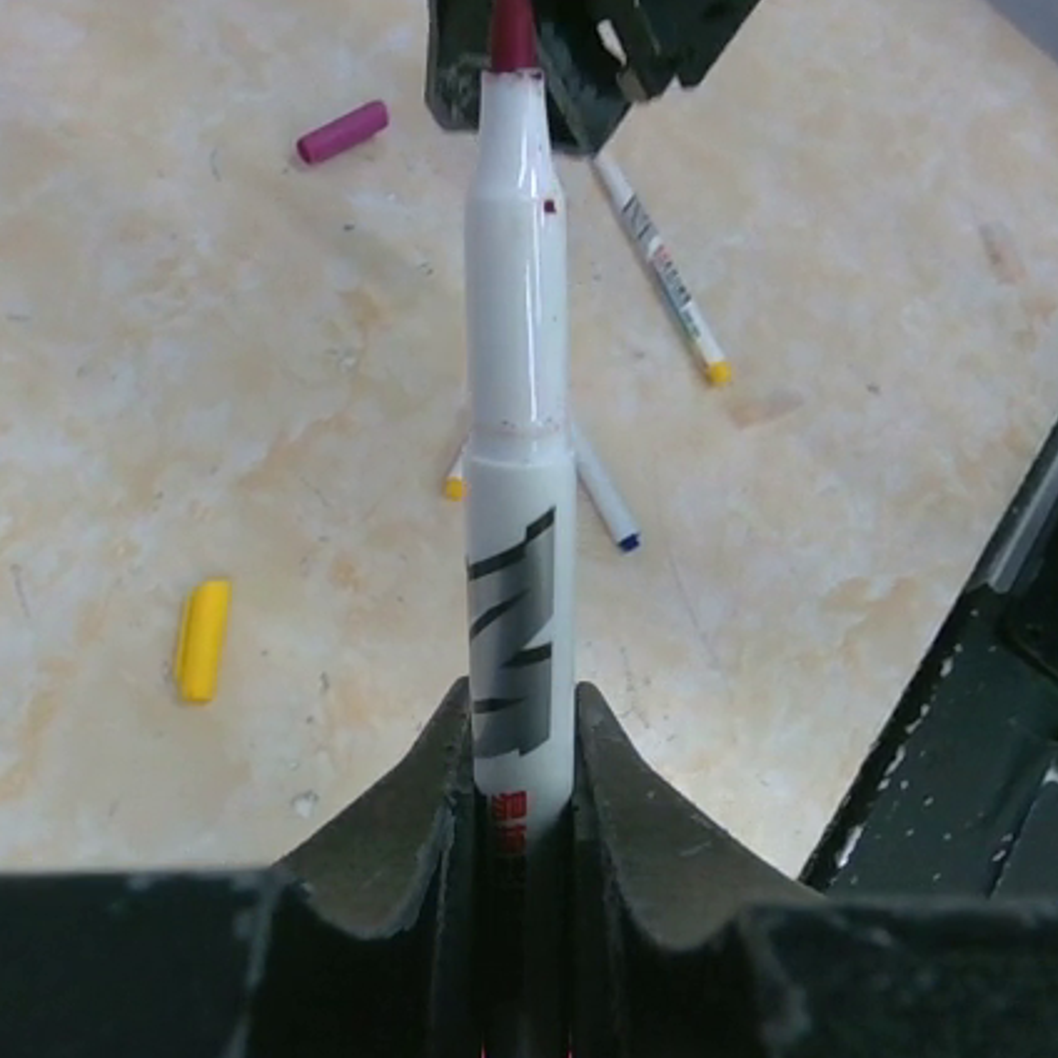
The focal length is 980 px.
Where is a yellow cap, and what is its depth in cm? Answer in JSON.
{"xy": [203, 625], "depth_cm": 33.3}
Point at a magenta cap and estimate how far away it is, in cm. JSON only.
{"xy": [358, 126], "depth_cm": 40.6}
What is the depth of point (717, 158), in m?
0.472
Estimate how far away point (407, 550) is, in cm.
37.1
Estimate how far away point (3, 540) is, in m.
0.332
